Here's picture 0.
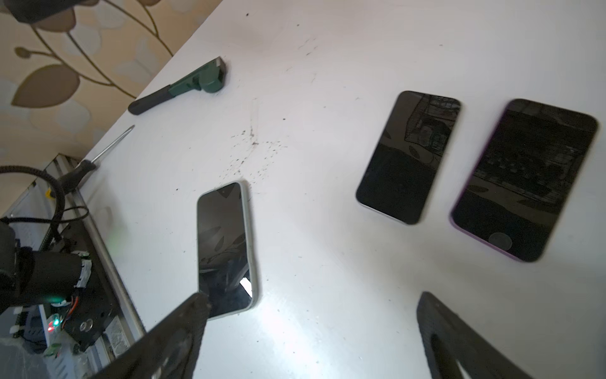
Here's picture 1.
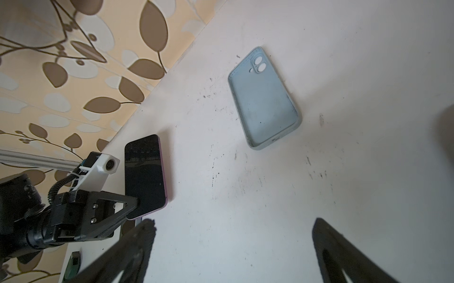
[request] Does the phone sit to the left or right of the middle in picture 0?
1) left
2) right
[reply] 2
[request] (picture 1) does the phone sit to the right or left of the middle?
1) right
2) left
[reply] 2
